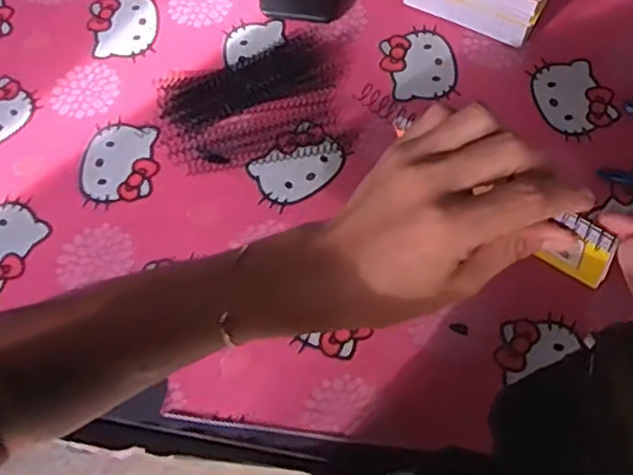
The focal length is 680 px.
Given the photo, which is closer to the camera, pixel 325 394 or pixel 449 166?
pixel 449 166

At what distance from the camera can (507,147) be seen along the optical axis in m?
0.297

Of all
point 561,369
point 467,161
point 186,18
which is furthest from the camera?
point 186,18

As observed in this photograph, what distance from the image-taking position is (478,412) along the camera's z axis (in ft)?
1.851

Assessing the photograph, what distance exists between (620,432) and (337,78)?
0.411 m

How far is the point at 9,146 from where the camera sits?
29.10 inches

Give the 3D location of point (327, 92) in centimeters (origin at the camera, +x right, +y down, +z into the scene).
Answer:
(1.3, -14.6, 67.5)

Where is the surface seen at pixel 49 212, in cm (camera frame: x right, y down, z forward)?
(-23.8, -3.0, 70.3)

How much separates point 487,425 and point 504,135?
1.082 feet

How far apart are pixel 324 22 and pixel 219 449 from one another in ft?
1.323

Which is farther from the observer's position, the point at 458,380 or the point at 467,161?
the point at 458,380

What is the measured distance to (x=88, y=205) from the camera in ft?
2.279

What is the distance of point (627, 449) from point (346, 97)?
0.399 m

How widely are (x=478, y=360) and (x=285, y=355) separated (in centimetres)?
16.3

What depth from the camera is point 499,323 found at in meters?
0.578

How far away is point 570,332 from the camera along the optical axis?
1.847 feet

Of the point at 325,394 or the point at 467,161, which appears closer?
the point at 467,161

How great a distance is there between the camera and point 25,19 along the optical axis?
0.782m

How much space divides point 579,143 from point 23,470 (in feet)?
1.747

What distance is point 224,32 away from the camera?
0.723m

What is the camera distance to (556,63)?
0.631m

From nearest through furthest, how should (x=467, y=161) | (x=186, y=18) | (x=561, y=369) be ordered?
(x=467, y=161), (x=561, y=369), (x=186, y=18)

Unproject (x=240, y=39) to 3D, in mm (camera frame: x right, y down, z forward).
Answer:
(-76, -209, 717)
